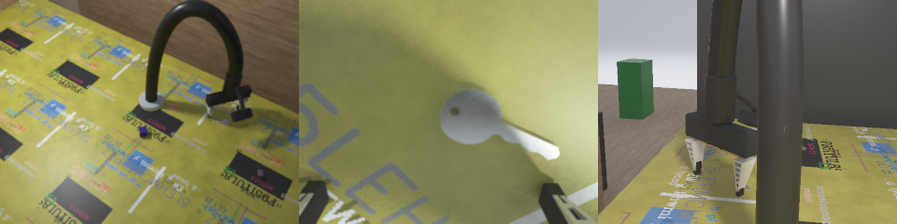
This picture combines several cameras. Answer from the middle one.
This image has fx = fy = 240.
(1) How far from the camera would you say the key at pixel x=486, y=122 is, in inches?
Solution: 3.9 in.
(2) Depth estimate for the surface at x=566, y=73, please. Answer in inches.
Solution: 3.7 in.
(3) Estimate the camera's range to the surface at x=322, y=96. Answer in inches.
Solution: 3.7 in.
